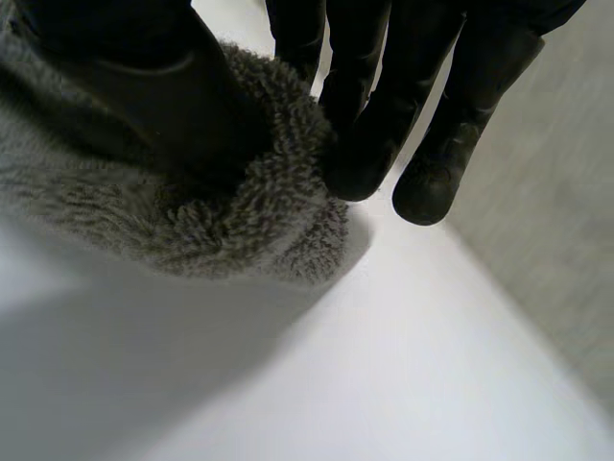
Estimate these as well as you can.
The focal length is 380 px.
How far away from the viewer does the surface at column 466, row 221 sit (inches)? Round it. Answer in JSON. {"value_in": 24}
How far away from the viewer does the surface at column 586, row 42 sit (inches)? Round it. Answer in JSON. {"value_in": 19}
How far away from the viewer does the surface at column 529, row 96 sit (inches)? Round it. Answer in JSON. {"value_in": 21}
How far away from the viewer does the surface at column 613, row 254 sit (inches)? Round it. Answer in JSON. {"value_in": 20}
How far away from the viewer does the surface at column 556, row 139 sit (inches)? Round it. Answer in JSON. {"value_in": 21}
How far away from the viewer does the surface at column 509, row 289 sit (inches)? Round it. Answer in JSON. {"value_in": 23}
